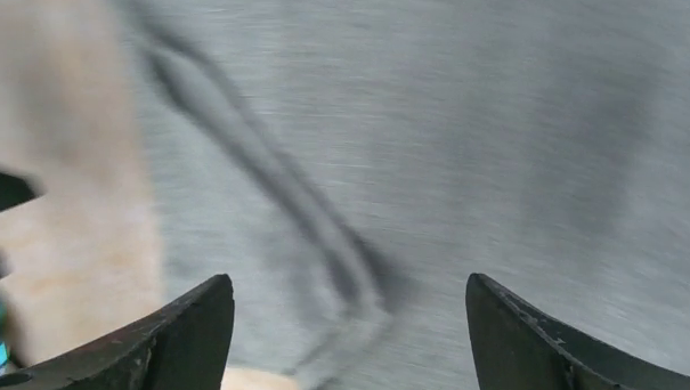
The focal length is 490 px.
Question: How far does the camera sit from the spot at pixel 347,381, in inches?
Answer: 9.2 inches

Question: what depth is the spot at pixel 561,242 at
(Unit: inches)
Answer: 6.8 inches

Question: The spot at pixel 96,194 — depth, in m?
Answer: 0.288 meters

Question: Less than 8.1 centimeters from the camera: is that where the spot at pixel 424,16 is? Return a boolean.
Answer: False

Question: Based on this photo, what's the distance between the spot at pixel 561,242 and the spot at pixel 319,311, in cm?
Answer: 11.3 centimeters

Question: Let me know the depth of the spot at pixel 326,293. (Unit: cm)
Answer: 22.6 centimeters

